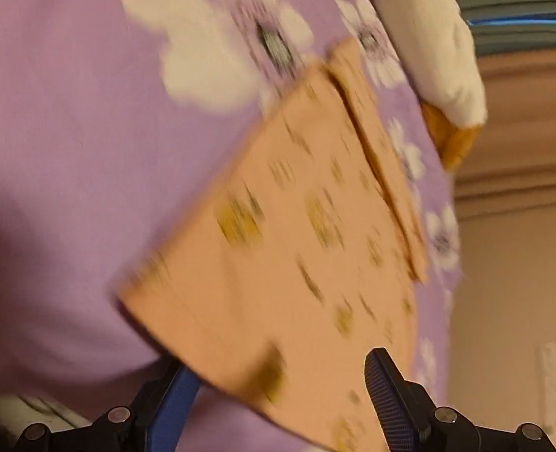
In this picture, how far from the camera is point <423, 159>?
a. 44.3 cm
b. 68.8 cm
b.
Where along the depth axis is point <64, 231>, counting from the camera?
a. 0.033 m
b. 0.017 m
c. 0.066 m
c.
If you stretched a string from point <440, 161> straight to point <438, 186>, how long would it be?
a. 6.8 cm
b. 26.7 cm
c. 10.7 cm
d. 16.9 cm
c.
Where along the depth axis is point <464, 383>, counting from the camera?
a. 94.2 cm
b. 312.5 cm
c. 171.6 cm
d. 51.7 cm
a.
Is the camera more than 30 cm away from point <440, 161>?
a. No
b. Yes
b.
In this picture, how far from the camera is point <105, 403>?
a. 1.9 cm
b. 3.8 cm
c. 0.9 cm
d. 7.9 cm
d.
